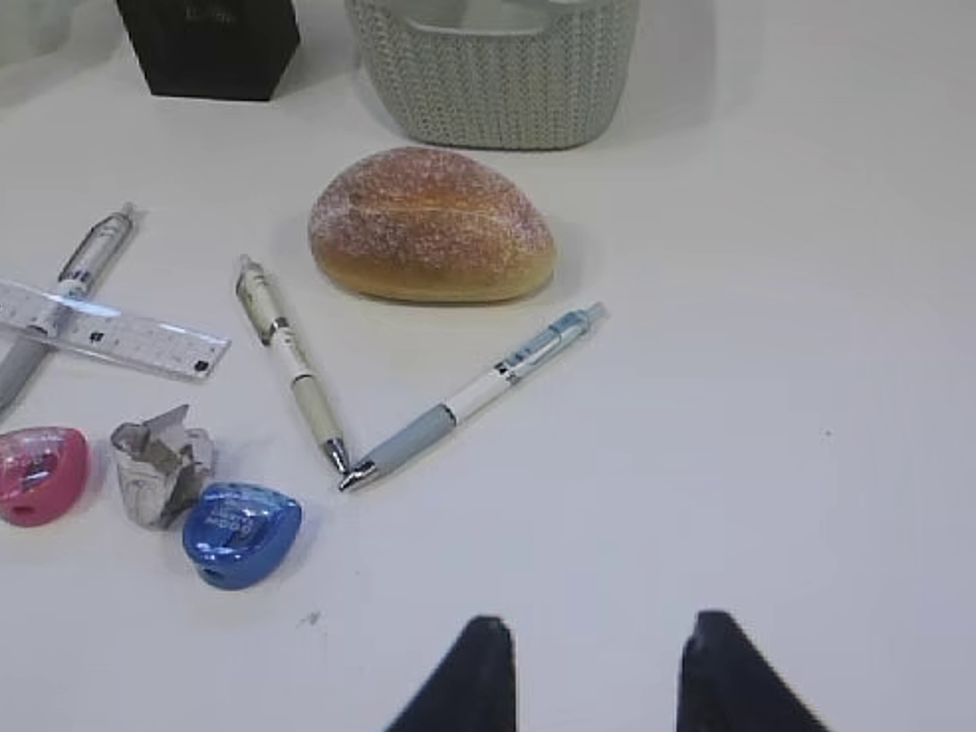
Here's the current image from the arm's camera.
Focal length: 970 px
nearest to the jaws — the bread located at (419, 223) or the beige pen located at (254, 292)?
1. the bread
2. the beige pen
1
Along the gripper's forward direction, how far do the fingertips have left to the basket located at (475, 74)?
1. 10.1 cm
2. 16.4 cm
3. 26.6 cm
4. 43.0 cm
4
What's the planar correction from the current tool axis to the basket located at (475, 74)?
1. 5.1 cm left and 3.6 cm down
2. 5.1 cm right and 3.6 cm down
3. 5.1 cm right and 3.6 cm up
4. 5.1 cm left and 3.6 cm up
4
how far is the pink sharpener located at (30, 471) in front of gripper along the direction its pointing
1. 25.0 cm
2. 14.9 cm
1
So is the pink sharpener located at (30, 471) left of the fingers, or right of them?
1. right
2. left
2
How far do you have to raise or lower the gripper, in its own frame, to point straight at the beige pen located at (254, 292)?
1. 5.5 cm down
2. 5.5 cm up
1
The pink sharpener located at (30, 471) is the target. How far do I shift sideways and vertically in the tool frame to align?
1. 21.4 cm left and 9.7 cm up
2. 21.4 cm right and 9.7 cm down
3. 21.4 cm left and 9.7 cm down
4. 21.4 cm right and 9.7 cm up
3
